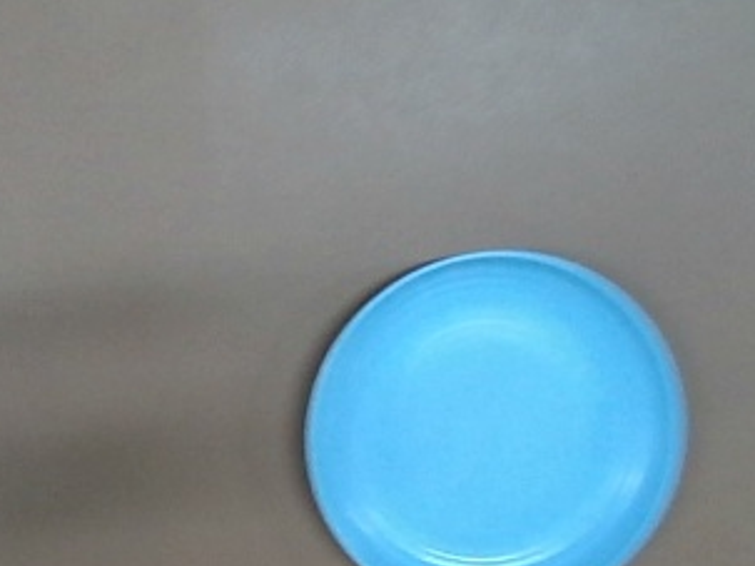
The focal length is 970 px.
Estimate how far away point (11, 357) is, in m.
0.52
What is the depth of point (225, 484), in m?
0.53
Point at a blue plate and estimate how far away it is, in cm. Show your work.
Pixel: (497, 422)
Edge pixels: (307, 433), (683, 433)
Size in the image = 683 - 307 = 376 px
Real size ≈ 19.8 cm
Distance = focal length × real size / size in the image = 970 × 19.8 / 376 = 51.1 cm
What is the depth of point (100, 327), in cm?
51.7
